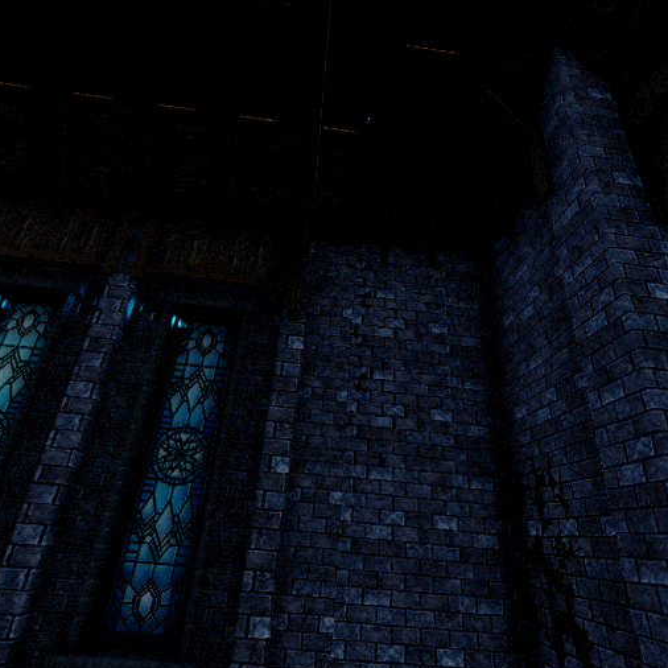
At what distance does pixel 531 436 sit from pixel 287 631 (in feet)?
13.4

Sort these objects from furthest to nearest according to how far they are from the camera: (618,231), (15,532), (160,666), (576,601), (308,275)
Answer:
(308,275), (15,532), (160,666), (576,601), (618,231)

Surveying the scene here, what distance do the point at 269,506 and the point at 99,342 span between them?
12.0ft

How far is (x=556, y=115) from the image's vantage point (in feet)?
18.2

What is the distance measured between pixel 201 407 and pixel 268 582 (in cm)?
277

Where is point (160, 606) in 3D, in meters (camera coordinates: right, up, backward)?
(-2.32, -3.64, -5.72)

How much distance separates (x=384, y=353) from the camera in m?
7.15

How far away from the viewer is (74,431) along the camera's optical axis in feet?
19.9

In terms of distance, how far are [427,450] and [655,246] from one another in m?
3.94

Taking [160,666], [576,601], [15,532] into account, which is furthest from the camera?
[15,532]

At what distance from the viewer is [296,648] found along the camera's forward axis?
532cm

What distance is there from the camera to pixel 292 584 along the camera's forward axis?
18.4ft

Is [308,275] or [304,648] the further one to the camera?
[308,275]

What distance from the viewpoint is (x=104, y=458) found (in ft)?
20.3

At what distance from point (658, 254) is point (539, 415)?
247cm

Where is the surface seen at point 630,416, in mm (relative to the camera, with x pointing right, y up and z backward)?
(2650, -735, -3809)

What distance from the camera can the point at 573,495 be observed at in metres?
4.91

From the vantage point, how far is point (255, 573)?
5552 mm

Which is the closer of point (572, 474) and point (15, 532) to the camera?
point (572, 474)

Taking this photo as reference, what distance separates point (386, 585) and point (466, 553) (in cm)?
122

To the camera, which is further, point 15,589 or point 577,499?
point 15,589

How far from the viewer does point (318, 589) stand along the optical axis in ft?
18.4

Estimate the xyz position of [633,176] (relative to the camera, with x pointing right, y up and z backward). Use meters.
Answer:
(3.39, 1.79, -4.77)
